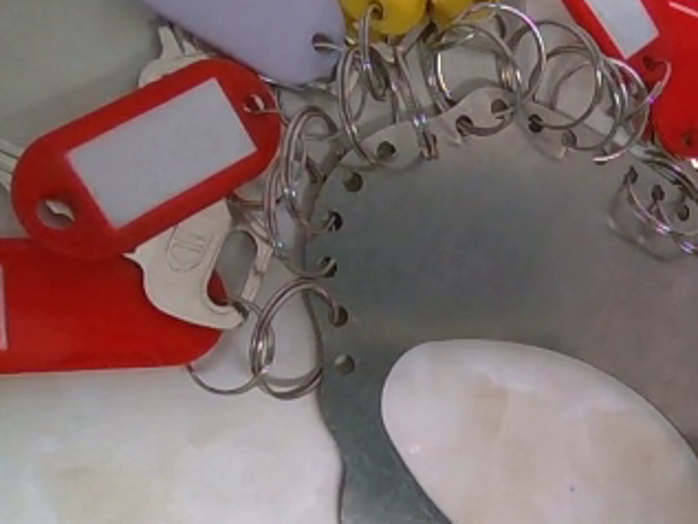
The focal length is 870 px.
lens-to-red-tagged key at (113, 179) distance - 141 mm
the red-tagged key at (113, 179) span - 49 mm
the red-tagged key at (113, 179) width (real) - 22 mm
